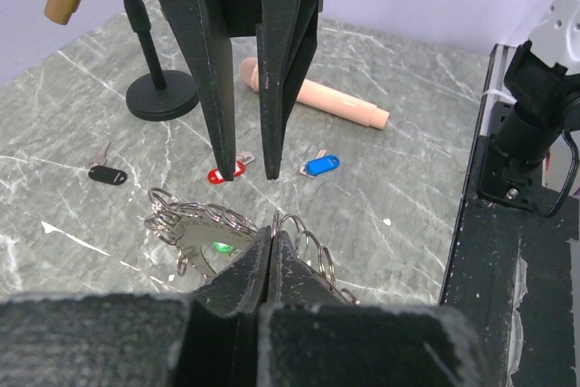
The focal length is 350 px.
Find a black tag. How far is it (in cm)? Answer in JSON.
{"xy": [105, 175], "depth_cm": 43.6}
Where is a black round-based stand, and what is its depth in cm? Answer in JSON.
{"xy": [163, 104], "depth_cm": 50.6}
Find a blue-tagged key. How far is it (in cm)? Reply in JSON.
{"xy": [324, 164], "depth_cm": 44.9}
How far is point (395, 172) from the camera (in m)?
0.45
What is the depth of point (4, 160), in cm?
45.5
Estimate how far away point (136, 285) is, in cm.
35.2
